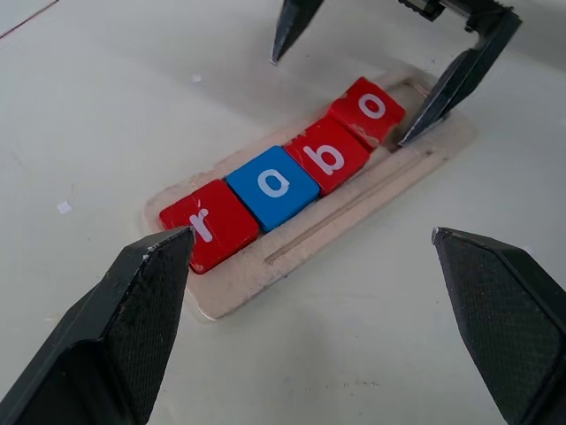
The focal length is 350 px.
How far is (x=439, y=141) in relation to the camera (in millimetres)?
185

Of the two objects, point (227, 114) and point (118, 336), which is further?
point (227, 114)

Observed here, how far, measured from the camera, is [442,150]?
182 mm

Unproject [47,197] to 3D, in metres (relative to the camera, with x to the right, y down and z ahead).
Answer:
(-0.107, -0.007, 0.157)

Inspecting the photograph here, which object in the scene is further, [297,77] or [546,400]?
[297,77]

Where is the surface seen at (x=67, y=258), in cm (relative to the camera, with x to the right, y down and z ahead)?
(-9.1, 1.8, 14.6)

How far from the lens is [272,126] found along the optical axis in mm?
184

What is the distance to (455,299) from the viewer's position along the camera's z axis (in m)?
0.092

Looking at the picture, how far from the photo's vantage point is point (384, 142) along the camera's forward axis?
0.181m

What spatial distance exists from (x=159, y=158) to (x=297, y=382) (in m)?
0.119

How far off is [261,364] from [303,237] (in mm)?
54

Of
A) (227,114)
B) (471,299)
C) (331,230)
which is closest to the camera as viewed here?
(471,299)

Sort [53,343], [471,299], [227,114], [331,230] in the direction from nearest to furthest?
[53,343] → [471,299] → [331,230] → [227,114]

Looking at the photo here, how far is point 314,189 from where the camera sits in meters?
0.159

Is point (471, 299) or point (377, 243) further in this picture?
point (377, 243)

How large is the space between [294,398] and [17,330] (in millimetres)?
109

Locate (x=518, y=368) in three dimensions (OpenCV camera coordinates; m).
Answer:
(0.046, 0.030, 0.067)

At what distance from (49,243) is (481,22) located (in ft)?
0.729

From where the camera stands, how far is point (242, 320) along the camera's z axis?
5.48 inches

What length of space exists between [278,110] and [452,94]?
87mm

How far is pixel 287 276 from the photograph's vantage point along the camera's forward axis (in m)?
0.147

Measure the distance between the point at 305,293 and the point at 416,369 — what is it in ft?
0.169

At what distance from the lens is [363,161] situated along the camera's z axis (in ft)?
0.557
